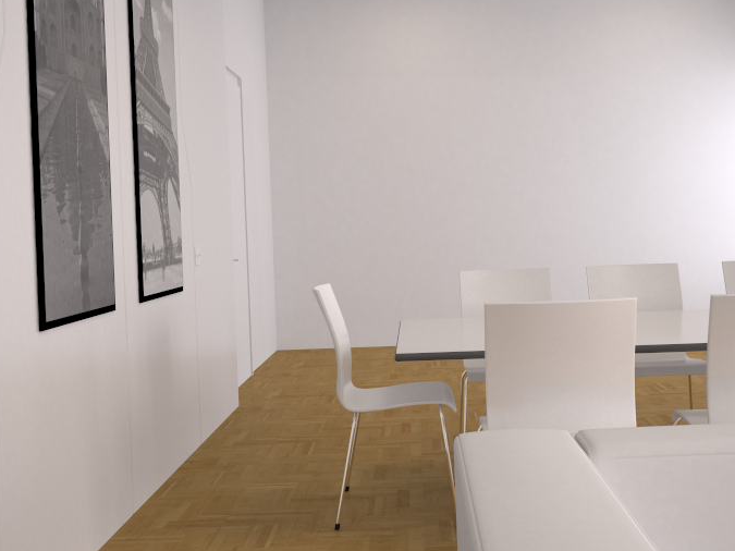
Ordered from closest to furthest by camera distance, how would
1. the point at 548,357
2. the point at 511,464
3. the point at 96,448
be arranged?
the point at 511,464 < the point at 548,357 < the point at 96,448

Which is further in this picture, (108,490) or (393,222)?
(393,222)

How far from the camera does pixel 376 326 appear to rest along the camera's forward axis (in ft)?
31.1

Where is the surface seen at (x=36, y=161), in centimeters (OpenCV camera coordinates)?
(-108, -37, 316)

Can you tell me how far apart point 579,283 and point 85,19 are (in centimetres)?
661

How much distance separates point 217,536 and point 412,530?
2.48 feet

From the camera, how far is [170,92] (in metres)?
4.90

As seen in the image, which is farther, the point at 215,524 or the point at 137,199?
the point at 137,199

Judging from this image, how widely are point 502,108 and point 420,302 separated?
205 centimetres

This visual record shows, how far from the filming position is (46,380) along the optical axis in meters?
3.23

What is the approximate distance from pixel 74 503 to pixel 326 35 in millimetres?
6706

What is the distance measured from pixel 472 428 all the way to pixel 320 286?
71.8 inches

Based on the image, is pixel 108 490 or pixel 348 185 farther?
pixel 348 185

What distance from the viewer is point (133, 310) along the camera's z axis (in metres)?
4.23

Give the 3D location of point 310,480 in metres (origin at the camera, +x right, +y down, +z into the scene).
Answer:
(-0.26, 0.96, 4.58)

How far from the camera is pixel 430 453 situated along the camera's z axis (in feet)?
16.4

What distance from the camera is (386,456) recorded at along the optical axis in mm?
4980

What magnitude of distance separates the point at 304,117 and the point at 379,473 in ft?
17.8

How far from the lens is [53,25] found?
3320 millimetres

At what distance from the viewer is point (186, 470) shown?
4.87m

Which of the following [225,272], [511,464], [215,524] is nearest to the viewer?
[511,464]

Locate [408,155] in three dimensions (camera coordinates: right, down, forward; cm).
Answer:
(40, -118, 938)

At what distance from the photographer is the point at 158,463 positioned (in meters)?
4.57
